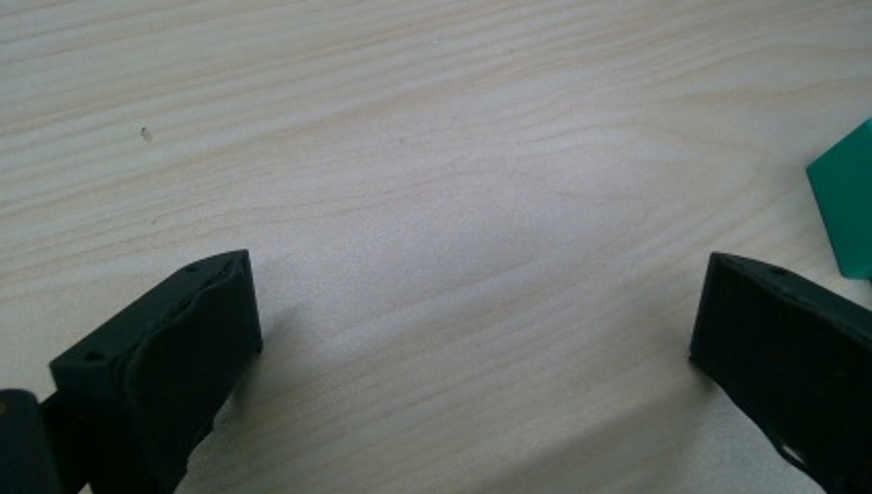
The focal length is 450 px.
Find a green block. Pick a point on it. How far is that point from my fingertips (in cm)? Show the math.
Where the fingertips would meet: at (473, 277), depth ~ 11.4 cm
Green block: at (840, 169), depth ~ 10.6 cm
Forward = object depth - fingertip depth = 10.6 - 11.4 = -0.8 cm
Right of the fingertips ~ 8.7 cm
Down from the fingertips ~ -2.6 cm
Total distance = sqrt(forward**2 + right**2 + down**2) = sqrt((-0.8)**2 + 8.7**2 + (-2.6)**2) = 9.1 cm
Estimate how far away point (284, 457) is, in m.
0.09
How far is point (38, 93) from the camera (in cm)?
13.0
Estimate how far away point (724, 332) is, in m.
0.08
